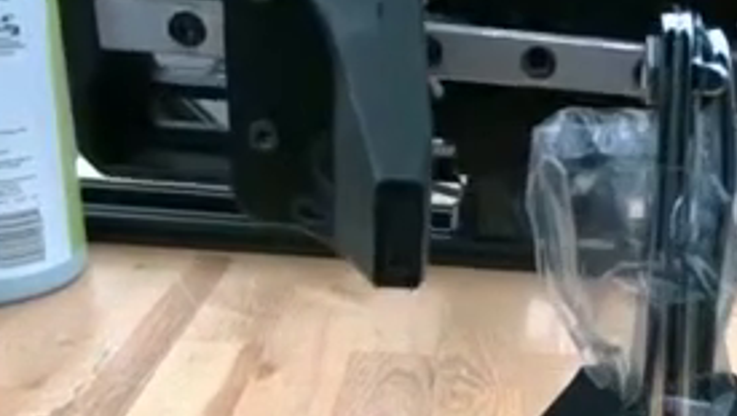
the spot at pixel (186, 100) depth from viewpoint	17.9 centimeters
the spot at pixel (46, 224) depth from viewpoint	53.3 centimeters
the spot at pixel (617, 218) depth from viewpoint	9.1 centimeters
